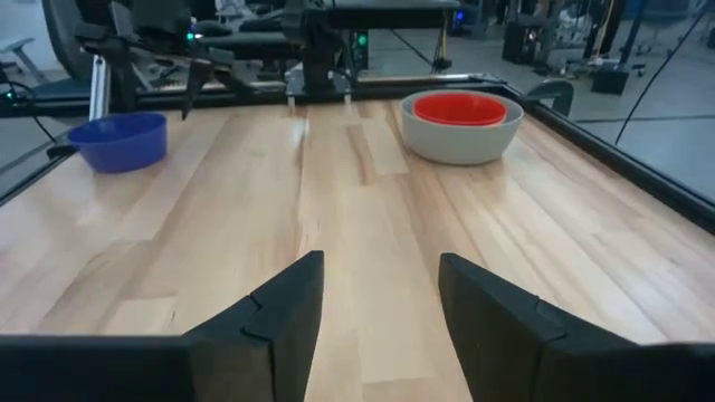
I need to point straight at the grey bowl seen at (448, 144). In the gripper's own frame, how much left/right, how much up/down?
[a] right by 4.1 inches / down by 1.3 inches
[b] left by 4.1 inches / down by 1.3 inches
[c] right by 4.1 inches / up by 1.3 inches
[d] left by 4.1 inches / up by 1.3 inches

[a] right by 4.1 inches / down by 1.3 inches

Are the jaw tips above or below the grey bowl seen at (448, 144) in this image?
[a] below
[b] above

[a] below

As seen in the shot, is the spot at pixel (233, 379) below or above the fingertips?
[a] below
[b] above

[a] below

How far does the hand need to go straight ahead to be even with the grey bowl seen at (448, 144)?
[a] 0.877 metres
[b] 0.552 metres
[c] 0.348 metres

[c] 0.348 metres

